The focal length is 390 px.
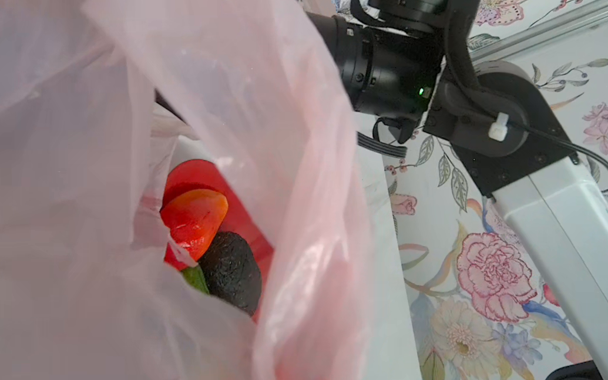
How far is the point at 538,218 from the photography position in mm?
248

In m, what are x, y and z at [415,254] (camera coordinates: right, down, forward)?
(0.243, 0.125, 0.884)

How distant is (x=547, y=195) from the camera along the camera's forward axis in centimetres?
24.0

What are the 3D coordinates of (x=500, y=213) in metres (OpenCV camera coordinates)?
(0.126, 0.012, 0.255)

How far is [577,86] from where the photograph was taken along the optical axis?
764mm

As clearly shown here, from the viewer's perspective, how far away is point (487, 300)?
79.0 cm

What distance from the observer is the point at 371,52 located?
0.815ft

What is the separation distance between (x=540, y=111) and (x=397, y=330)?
0.558 m

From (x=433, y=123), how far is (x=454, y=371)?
697mm

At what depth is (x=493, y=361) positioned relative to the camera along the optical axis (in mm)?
769

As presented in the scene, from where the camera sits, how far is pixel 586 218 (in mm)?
239

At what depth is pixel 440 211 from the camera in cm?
87.0

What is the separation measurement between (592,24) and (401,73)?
76.5cm

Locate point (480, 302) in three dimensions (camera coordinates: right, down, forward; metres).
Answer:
(0.341, 0.198, 0.797)

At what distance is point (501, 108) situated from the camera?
0.220m
